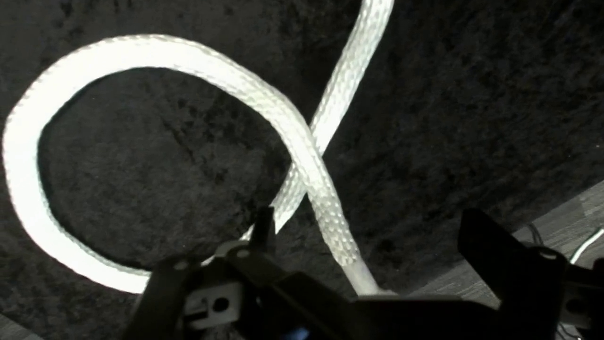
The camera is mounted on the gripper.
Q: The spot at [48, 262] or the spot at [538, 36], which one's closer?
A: the spot at [538, 36]
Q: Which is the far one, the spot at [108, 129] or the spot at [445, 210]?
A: the spot at [445, 210]
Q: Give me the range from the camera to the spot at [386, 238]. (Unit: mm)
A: approximately 214 millimeters
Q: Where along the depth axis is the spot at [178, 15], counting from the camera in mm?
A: approximately 157 millimeters
